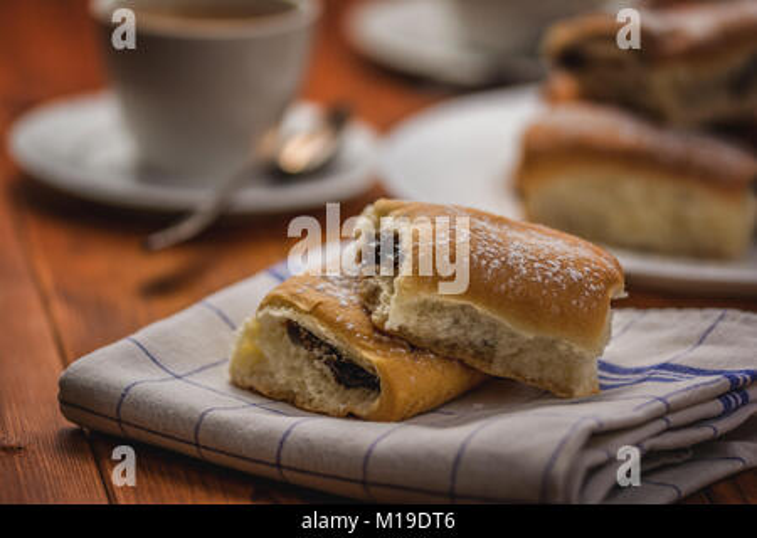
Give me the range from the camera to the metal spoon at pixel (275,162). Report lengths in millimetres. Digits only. 659
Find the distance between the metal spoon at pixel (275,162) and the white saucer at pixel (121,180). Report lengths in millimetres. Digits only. 66
